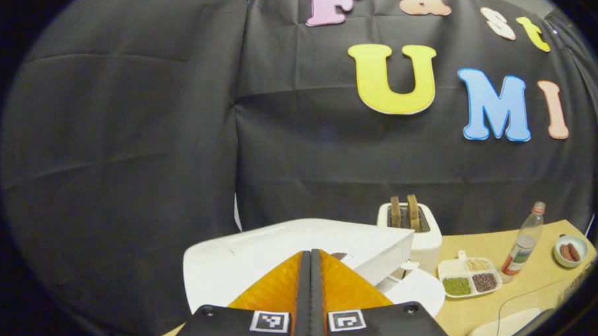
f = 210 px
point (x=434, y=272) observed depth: 402 millimetres
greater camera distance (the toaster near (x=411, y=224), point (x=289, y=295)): the toaster near (x=411, y=224)
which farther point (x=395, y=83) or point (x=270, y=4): point (x=270, y=4)
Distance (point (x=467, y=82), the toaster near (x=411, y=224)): 703 millimetres
